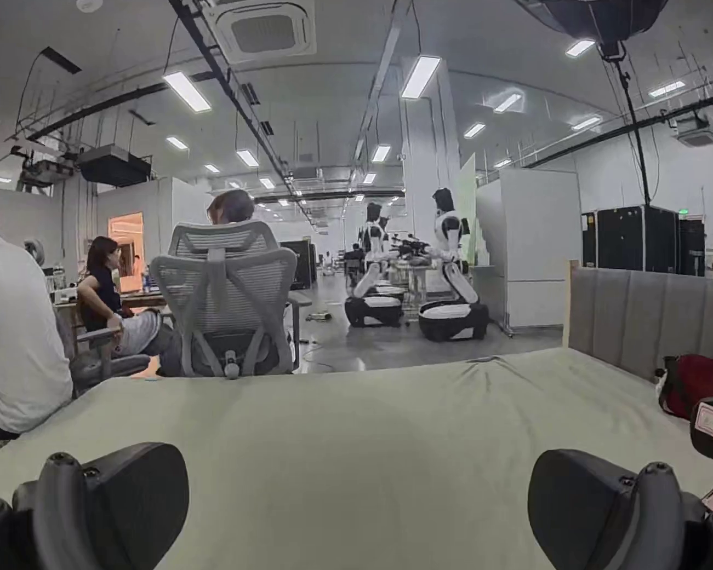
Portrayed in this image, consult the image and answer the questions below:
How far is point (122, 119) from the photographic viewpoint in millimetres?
5148

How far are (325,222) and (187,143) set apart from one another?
4223 millimetres

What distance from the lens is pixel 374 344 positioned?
3.091 meters

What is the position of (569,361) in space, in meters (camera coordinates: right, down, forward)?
(0.810, 0.282, 0.986)

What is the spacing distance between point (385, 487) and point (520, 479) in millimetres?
259

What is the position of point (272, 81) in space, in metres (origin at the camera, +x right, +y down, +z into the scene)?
(-1.852, -4.514, 5.817)

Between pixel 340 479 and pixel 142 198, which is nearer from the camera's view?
pixel 340 479

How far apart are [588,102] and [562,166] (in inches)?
77.20

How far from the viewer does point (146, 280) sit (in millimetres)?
1935

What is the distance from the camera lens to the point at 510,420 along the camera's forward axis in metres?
0.675

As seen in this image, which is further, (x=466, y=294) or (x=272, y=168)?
(x=272, y=168)

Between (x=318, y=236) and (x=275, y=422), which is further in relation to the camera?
(x=318, y=236)

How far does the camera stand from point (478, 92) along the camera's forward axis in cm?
602.8

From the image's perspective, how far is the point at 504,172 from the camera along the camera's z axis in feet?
9.500

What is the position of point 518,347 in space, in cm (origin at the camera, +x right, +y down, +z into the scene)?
(150.3, 56.7, 261.1)

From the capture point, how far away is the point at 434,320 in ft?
9.722

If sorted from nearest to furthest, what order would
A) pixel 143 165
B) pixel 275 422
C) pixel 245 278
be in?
pixel 275 422 → pixel 245 278 → pixel 143 165

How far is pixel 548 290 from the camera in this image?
295.0 cm

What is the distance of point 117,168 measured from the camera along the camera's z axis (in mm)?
5025

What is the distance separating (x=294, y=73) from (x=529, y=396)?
7.118m

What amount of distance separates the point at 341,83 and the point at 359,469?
7.388 meters

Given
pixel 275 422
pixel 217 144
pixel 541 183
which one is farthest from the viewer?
pixel 217 144

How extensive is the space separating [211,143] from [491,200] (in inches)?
270.87
